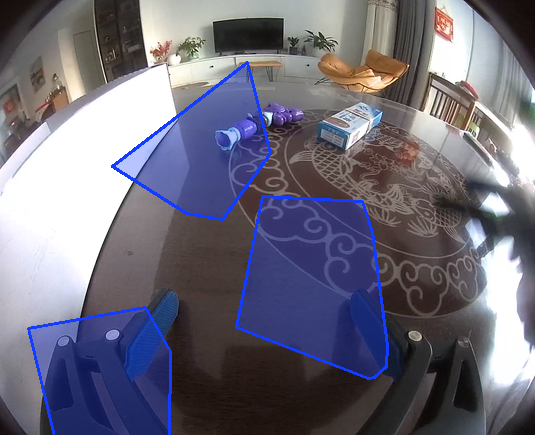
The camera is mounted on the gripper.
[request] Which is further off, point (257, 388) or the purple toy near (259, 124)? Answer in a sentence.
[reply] The more distant is the purple toy near (259, 124).
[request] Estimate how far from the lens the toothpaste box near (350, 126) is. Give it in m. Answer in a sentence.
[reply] Its depth is about 0.21 meters.
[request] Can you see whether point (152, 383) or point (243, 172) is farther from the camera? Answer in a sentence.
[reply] The farther one is point (243, 172).
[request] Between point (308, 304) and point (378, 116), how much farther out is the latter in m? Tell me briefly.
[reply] By about 0.13 meters.
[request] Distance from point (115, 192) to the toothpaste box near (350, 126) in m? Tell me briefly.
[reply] Roughly 0.26 meters in a straight line.
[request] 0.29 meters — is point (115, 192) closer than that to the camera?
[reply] yes
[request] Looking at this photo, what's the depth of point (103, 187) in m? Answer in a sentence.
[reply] I'd say 0.13 meters.
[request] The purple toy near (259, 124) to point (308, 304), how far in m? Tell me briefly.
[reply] Estimated: 0.20 meters.
